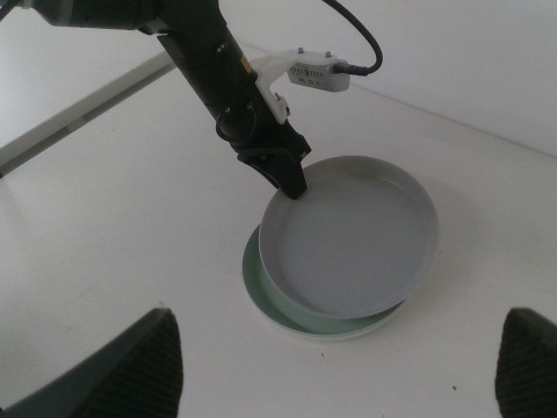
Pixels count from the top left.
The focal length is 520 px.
the green bowl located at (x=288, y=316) lateral displacement relative to the gripper - 32 millimetres left
the green bowl depth value - 523 millimetres
